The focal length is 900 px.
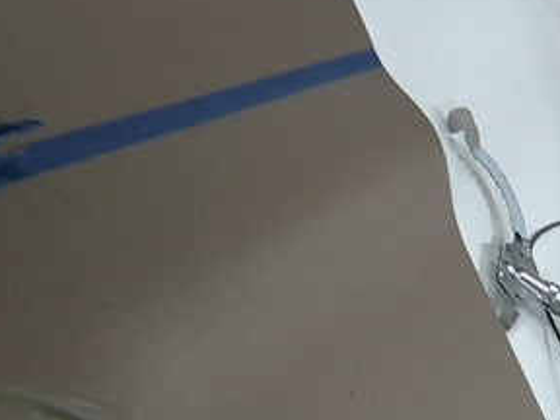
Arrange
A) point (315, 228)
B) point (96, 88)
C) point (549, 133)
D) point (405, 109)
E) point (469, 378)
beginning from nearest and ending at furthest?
point (96, 88) < point (315, 228) < point (469, 378) < point (405, 109) < point (549, 133)

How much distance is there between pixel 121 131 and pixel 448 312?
0.556 ft

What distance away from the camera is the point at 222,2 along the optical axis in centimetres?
35.7

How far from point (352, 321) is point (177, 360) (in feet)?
0.280

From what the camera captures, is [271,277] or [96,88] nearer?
[96,88]

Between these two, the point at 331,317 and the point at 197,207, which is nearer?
the point at 197,207

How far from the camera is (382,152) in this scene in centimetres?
39.6

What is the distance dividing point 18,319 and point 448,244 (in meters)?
0.213

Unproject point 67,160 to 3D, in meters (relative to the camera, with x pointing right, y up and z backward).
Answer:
(-0.063, 0.015, -0.285)

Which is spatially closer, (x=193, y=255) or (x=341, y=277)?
(x=193, y=255)

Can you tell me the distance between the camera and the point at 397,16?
65.0 centimetres

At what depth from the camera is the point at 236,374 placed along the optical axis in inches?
11.89

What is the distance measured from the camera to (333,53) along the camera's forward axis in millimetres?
397

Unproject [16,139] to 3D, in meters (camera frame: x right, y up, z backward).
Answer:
(-0.075, 0.020, -0.276)

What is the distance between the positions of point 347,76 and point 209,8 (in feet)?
0.245

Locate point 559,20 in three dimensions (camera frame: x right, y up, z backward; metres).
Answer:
(0.269, 0.184, -0.859)

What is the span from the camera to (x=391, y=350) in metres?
0.360

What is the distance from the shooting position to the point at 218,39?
1.144 ft

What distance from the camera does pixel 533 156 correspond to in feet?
2.393

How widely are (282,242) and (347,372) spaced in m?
0.055

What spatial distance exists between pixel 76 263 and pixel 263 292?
0.236 ft

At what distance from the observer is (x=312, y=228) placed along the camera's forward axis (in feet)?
1.149

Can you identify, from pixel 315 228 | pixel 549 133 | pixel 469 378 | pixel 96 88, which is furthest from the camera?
pixel 549 133
